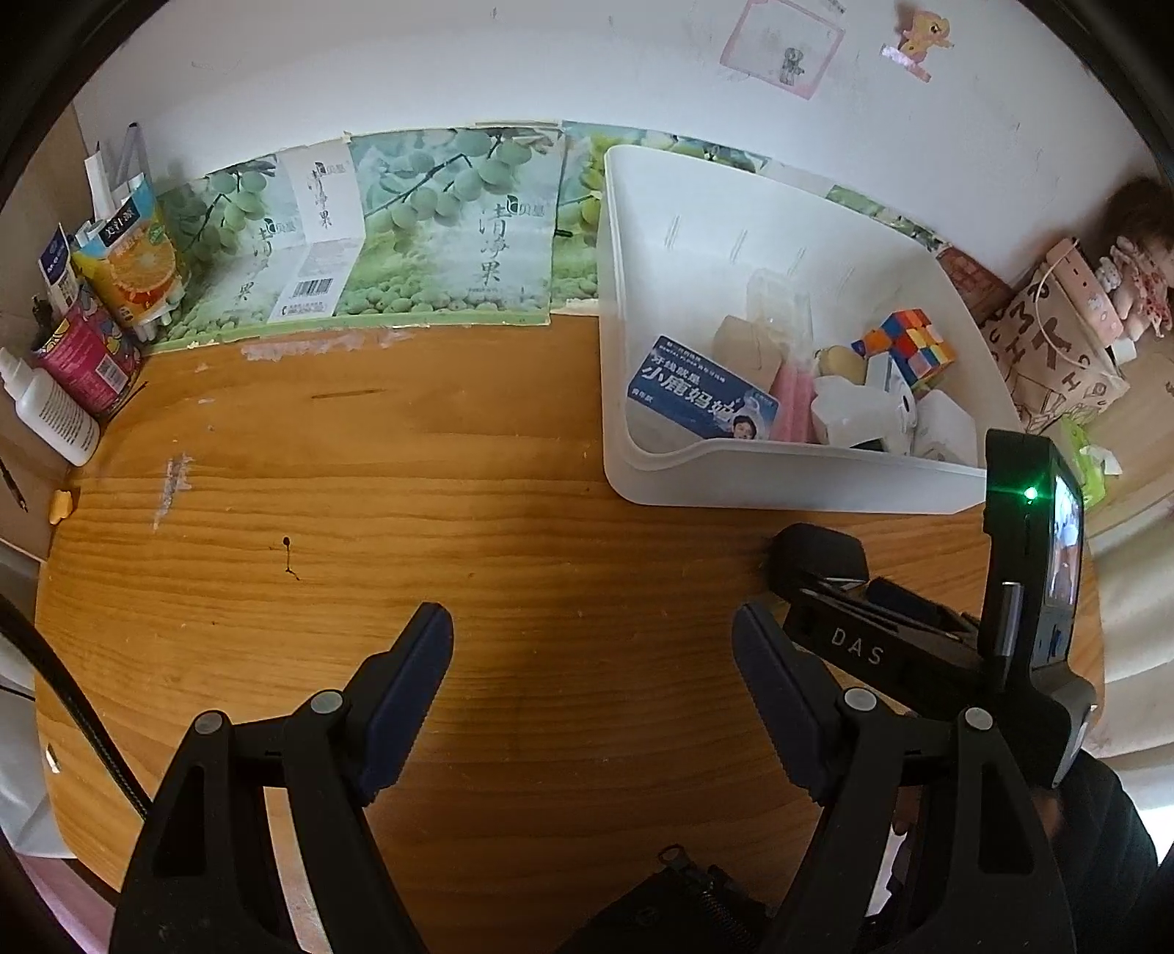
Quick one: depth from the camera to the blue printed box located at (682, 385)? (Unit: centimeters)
23.1 centimeters.
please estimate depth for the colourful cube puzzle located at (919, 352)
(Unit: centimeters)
26.4 centimeters.
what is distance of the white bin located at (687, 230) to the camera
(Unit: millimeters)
314 millimeters.
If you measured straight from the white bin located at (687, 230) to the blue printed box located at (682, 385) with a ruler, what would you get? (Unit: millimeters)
177 millimeters.
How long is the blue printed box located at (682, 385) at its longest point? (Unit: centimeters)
7.9 centimeters.
